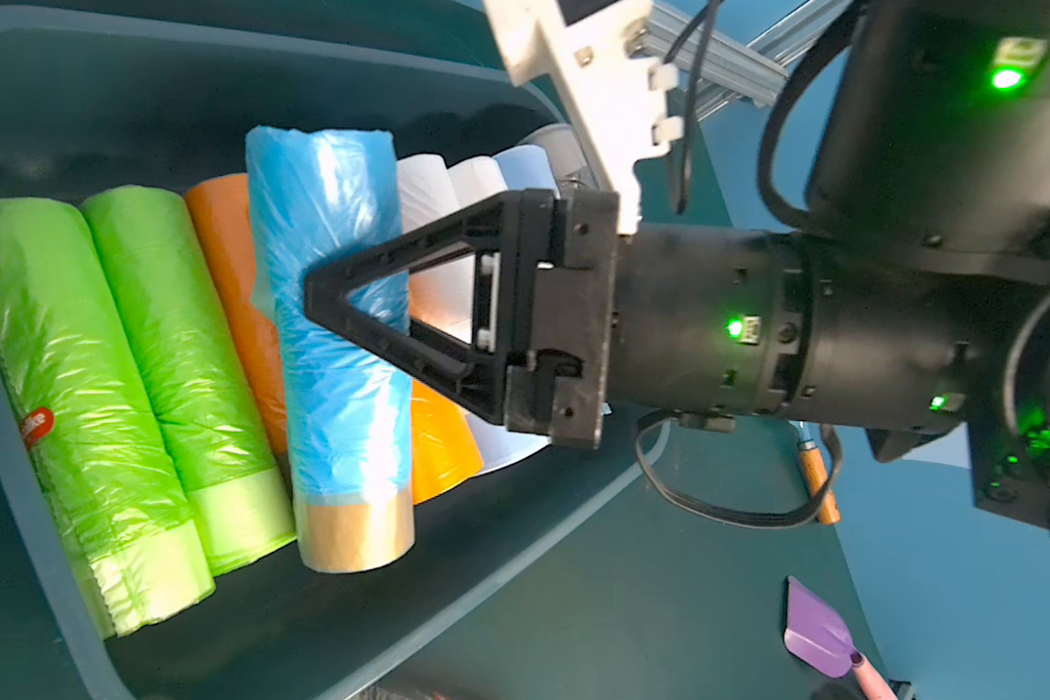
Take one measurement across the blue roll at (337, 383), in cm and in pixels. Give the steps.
Actual span ≈ 13.4 cm
Endpoints: (319, 132), (352, 570)
Apparent span = sqrt((352 - 319)^2 + (570 - 132)^2) = 439 px
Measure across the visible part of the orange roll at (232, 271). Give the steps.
Actual span ≈ 10.0 cm
Endpoints: (214, 178), (261, 418)
Apparent span = sqrt((261 - 214)^2 + (418 - 178)^2) = 245 px
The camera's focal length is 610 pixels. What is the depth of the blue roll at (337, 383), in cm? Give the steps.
Distance = focal length * actual span / apparent span = 610 * 13.4 / 439 = 18.6 cm
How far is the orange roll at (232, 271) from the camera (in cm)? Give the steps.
Distance = focal length * actual span / apparent span = 610 * 10.0 / 245 = 24.9 cm
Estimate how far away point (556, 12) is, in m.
0.17
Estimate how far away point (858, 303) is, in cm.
16.4
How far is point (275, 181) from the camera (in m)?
0.19
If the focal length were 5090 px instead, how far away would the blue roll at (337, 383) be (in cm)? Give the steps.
Distance = focal length * actual span / apparent span = 5090 * 13.4 / 439 = 155.4 cm
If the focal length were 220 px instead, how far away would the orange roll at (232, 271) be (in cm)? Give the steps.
Distance = focal length * actual span / apparent span = 220 * 10.0 / 245 = 9.0 cm
